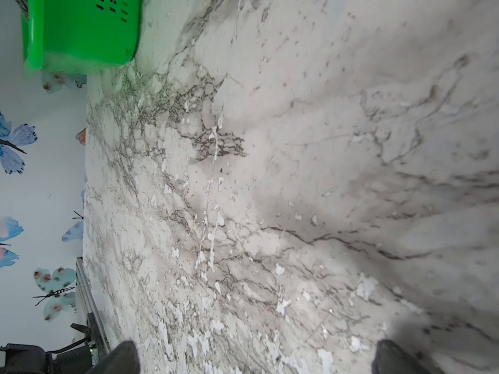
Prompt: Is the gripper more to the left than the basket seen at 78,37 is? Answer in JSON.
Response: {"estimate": false}

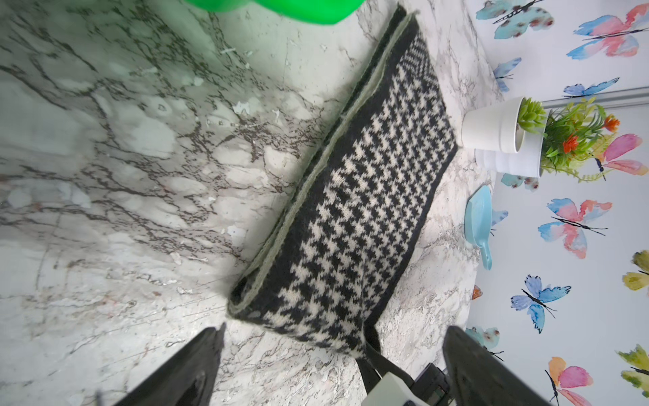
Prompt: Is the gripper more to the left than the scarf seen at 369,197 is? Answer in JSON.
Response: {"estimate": true}

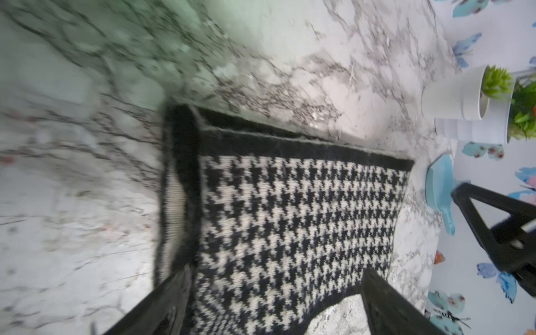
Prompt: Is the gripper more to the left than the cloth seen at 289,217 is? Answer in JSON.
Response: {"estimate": true}

